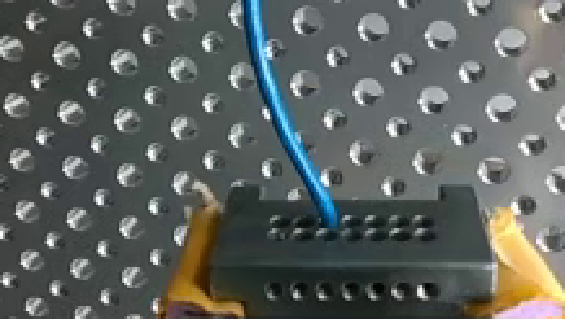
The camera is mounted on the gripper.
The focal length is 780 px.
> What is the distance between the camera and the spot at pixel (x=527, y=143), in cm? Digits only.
23.1
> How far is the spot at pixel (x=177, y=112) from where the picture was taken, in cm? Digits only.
25.5
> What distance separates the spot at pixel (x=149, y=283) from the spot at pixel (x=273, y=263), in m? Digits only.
0.183
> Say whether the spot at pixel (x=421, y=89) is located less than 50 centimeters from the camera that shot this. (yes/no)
Yes
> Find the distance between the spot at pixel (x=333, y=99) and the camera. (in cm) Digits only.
23.8
